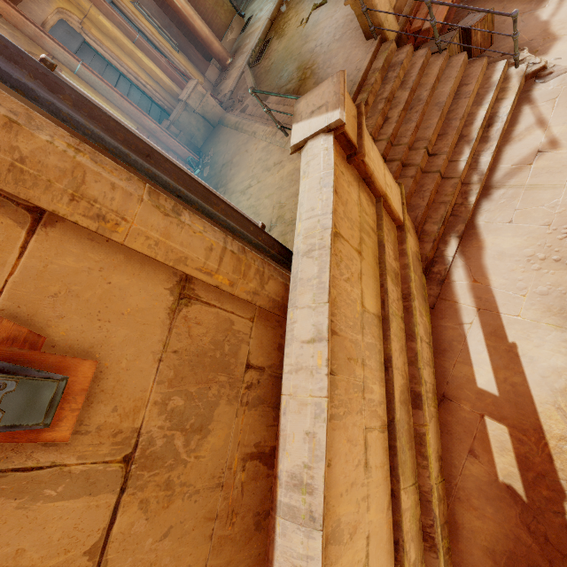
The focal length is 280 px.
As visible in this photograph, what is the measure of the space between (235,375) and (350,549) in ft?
3.95

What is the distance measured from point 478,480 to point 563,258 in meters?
3.07

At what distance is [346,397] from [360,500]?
2.10 feet

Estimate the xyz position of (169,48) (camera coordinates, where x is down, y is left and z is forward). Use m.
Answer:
(-7.68, 3.72, 9.26)

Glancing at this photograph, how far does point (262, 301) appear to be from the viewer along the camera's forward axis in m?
2.01

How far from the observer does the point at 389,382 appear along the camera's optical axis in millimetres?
2537

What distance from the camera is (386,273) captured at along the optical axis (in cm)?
295

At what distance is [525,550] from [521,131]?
5883 mm

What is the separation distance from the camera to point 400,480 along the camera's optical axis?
7.77 feet

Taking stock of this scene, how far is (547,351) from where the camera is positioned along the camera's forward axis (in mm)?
3465

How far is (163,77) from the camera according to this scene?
769cm

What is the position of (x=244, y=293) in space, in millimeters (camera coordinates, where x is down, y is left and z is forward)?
(68, 257, 1889)

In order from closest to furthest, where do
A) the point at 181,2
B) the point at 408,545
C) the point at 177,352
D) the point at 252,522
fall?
the point at 177,352 < the point at 252,522 < the point at 408,545 < the point at 181,2

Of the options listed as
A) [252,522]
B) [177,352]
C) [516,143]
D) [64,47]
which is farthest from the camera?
[64,47]

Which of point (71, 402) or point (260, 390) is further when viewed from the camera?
point (260, 390)

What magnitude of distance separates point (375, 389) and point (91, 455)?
1.96 metres

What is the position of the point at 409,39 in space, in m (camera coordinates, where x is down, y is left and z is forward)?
(-5.31, -2.75, 6.17)

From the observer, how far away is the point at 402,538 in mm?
2094

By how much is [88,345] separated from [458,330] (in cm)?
454

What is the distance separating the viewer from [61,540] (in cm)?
111

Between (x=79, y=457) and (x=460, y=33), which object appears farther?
(x=460, y=33)

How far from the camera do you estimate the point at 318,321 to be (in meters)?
1.88

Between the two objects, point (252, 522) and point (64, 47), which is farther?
point (64, 47)
